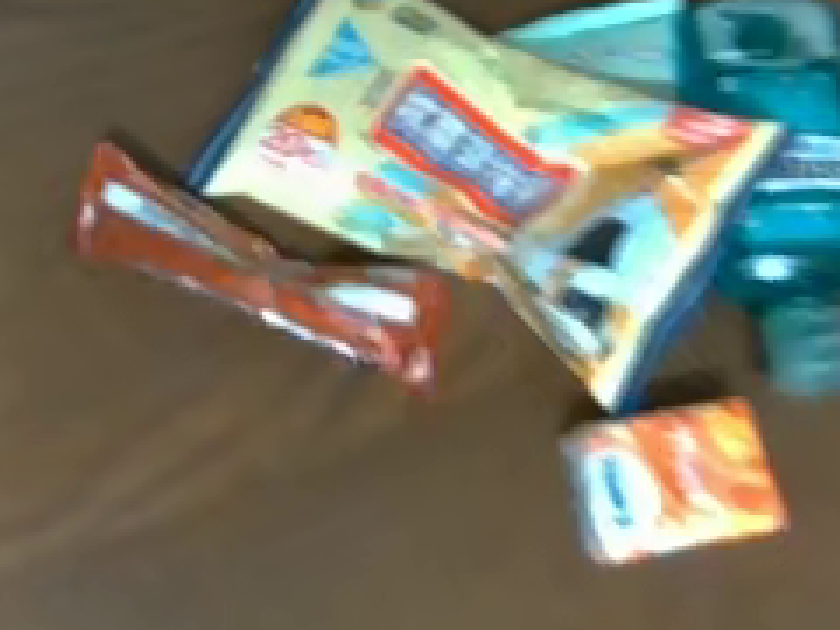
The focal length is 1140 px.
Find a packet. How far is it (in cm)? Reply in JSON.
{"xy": [365, 313], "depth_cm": 45.6}
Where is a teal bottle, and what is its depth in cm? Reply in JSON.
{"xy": [771, 40], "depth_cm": 50.7}
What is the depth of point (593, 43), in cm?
52.5
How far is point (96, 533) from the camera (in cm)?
48.4
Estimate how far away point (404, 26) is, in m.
0.510
